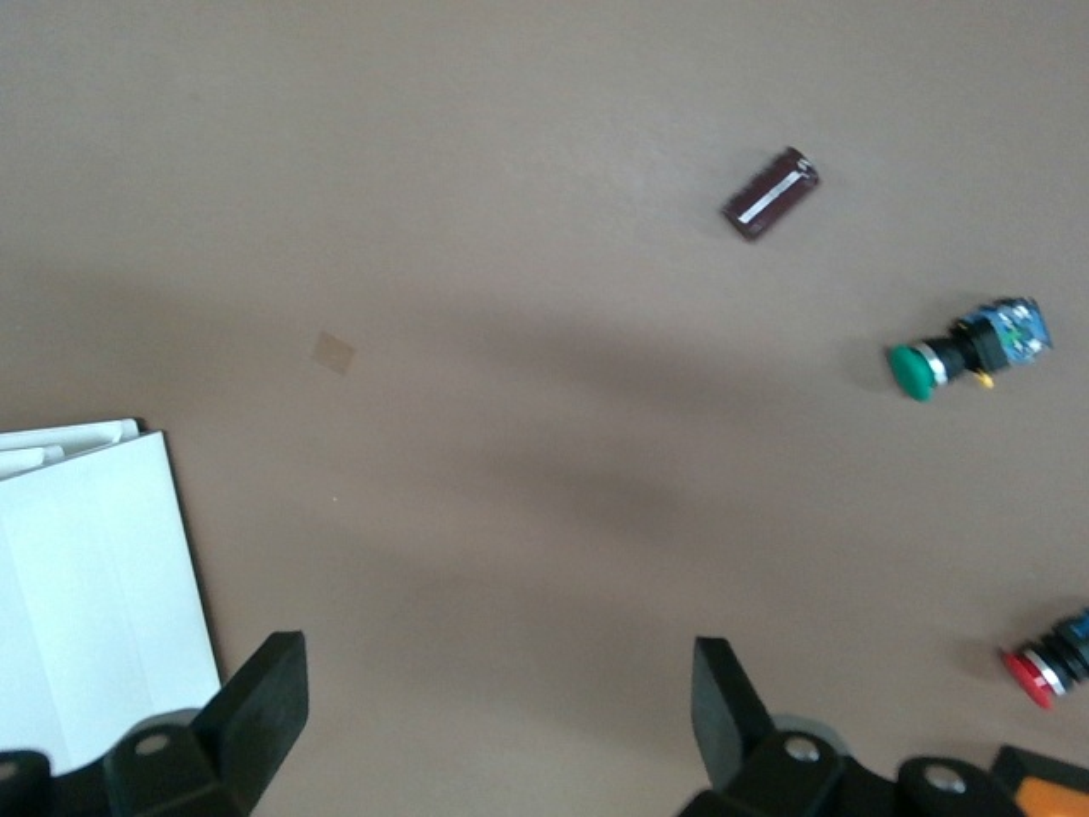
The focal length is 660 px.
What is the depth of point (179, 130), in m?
0.47
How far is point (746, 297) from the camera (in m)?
0.43
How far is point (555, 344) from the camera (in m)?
0.46
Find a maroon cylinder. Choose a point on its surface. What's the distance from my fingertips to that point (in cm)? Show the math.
Where the fingertips would meet: pixel (505, 651), depth ~ 16.4 cm
Maroon cylinder: pixel (785, 182), depth ~ 38.4 cm
Ahead = object depth - fingertip depth = 38.4 - 16.4 = 22.0 cm
Right of the fingertips ~ 14.9 cm
Down from the fingertips ~ -19.3 cm
Straight-line distance = sqrt(ahead**2 + right**2 + down**2) = sqrt(22.0**2 + 14.9**2 + (-19.3)**2) = 32.8 cm
